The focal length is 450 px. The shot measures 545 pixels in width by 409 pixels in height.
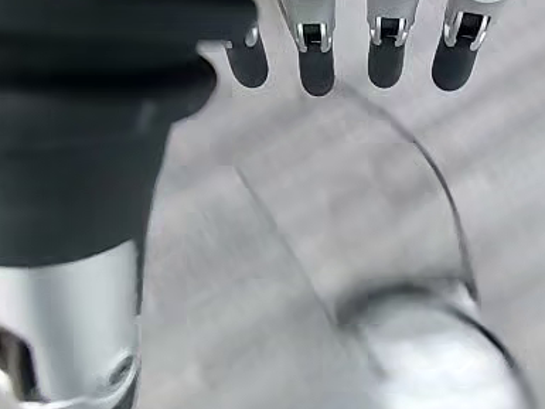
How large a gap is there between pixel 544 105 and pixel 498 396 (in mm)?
414

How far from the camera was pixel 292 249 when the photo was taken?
1.996ft

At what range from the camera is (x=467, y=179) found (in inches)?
24.14

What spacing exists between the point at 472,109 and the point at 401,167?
0.440 feet

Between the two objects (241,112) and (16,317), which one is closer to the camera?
(16,317)

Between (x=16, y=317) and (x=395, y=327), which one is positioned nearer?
(x=16, y=317)

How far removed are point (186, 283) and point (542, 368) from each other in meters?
0.502

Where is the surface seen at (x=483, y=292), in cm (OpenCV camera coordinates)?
(29.2, 12.2, 60.6)

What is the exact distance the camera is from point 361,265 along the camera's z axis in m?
0.608

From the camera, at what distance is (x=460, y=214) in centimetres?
61.1

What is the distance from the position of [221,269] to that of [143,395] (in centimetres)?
18.7

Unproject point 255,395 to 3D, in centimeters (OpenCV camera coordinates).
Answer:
(-2.1, 25.2, 60.2)

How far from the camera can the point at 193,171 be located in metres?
0.610

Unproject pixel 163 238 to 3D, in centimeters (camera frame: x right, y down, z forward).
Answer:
(-14.4, 4.6, 60.7)

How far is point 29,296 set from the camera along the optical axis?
0.063 m

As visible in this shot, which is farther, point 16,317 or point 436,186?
point 436,186

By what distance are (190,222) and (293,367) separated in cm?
23.7

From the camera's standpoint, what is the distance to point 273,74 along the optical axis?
2.029ft

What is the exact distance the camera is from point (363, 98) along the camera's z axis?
619 mm

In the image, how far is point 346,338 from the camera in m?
0.604

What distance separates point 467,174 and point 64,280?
63.1 cm
